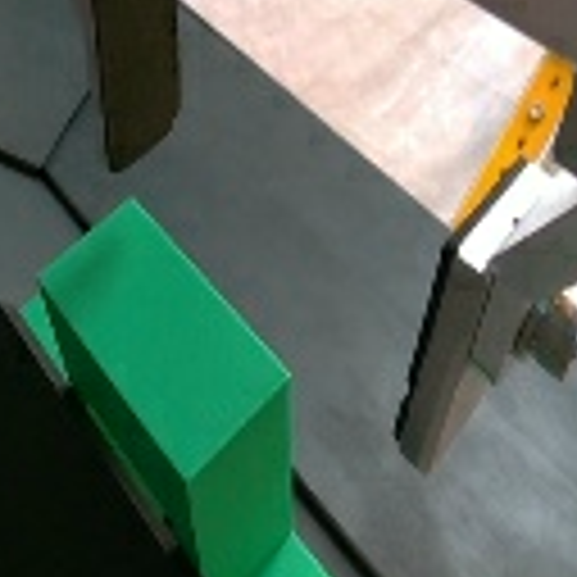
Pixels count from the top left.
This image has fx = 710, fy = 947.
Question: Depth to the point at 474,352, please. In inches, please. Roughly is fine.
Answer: The camera is 4 in from the point at 474,352.

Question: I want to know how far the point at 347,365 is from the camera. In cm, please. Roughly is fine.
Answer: 46 cm or so.

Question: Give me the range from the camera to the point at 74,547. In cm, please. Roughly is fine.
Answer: I'd estimate 18 cm.

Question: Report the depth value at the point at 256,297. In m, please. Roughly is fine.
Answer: 0.48 m.

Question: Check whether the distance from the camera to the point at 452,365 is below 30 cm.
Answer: yes

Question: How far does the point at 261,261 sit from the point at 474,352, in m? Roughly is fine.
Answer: Roughly 0.40 m in a straight line.

